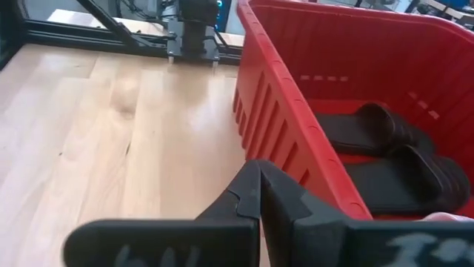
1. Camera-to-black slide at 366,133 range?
About 17.9 inches
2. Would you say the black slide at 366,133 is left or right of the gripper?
Right
